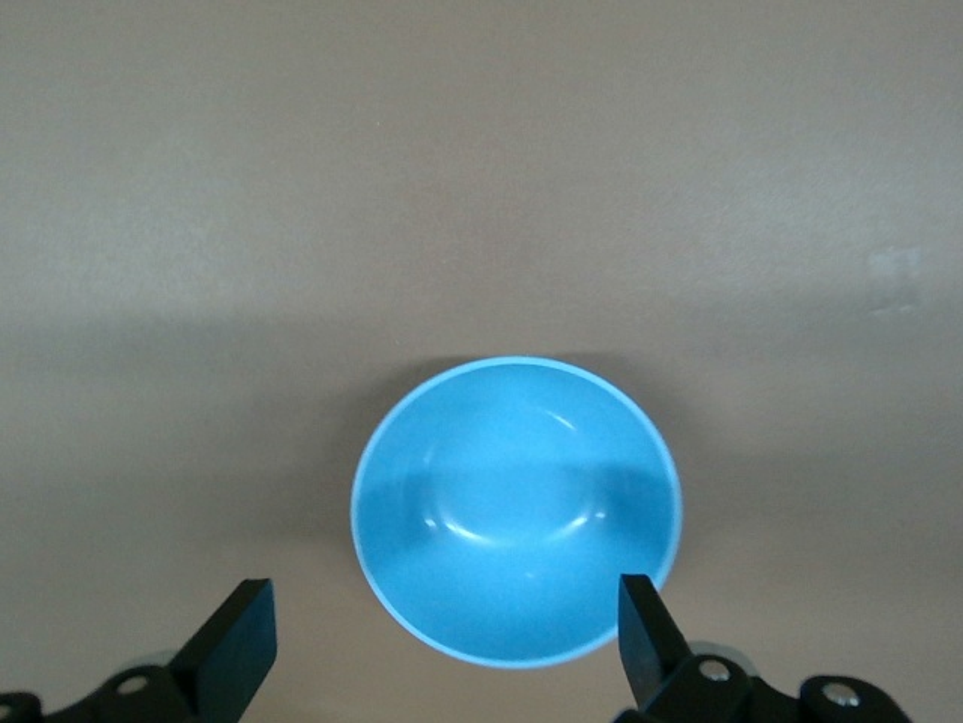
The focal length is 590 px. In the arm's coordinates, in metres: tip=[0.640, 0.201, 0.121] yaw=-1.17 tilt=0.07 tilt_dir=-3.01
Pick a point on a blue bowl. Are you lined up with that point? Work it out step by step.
Blue bowl: pixel (516, 485)
Spot straight below the gripper: (469, 460)
Error right in the picture ≈ 0.022 m
Error up in the picture ≈ -0.014 m
Picture right, in the arm's axes = (cos(yaw), sin(yaw)) = (cos(-1.17), sin(-1.17)) = (0.390, -0.921)
Picture up, in the arm's axes = (-sin(yaw), cos(yaw)) = (0.921, 0.390)
Move = error right · picture right + error up · picture up = 0.022 · (0.390, -0.921) + (-0.014) · (0.921, 0.390) = (-0.004, -0.026) m
Target = tip + move = (0.640, 0.201) + (-0.004, -0.026) = (0.636, 0.175) m
Distance to move = √((-0.004)² + (-0.026)²) = 0.026 m
Lined up (within 0.02 m)? 0.026 ≥ 0.02, so no
